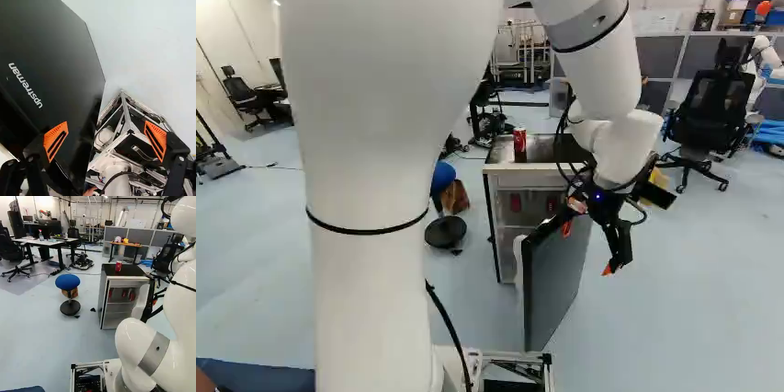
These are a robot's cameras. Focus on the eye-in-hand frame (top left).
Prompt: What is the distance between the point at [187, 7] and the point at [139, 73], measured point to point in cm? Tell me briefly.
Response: Around 51.4 cm.

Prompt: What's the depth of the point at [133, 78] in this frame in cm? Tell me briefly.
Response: 84.8 cm from the camera.

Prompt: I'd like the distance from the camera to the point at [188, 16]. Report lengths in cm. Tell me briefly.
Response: 62.4 cm or so.

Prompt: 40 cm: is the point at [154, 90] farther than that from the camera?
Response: Yes

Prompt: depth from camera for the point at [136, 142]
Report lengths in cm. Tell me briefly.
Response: Looks like 47.6 cm.

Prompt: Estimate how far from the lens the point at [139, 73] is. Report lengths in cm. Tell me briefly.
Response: Depth: 82.4 cm.

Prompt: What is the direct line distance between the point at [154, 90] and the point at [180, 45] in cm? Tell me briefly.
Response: Best guess: 38.5 cm.

